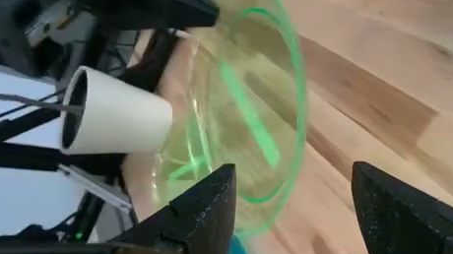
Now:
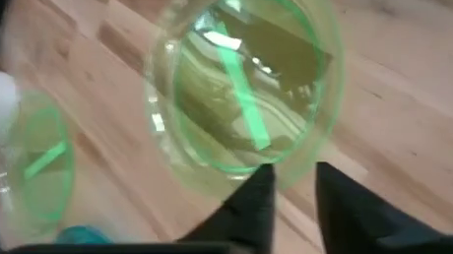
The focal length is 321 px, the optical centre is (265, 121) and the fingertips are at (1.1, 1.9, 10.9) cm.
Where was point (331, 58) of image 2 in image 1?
[435, 113]
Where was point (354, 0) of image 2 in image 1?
out of view
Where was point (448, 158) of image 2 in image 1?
out of view
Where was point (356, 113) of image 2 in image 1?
out of view
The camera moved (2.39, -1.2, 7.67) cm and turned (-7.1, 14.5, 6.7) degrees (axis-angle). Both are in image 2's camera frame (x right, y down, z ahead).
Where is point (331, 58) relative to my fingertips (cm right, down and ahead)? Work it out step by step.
Match in image 1: (435, 113)
Lens distortion: small
Without the rotation = (435, 113) rotated by (7.1, -14.5, -6.7) degrees = (339, 62)
Shift in x = 339 - 331 = 8 px, too small to triangulate
Depth ~ 18.5 cm
Right of the camera = (x - centre x) * depth / focal length = (331 - 265) * 18.5 / 321 = 3.8 cm
Down from the camera = (y - centre y) * depth / focal length = (58 - 121) * 18.5 / 321 = -3.6 cm
Offset = (right, down, depth) - fingertips = (3.8, -3.6, 18.5) - (1.1, 1.9, 10.9) = (2.7, -5.5, 7.6) cm
If I closed now, would that point be between the fingertips? no
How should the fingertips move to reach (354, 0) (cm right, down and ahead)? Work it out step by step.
Match in image 1: out of view, so can't triangulate
Depth ~ 17.9 cm
Right of the camera = (x - centre x) * depth / focal length = (354 - 265) * 17.9 / 321 = 5.0 cm
Down from the camera = (y - centre y) * depth / focal length = (0 - 121) * 17.9 / 321 = -6.7 cm
Offset = (right, down, depth) - fingertips = (5.0, -6.7, 17.9) - (1.1, 1.9, 10.9) = (3.9, -8.6, 7.0) cm
If I closed now, would that point be between the fingertips? no
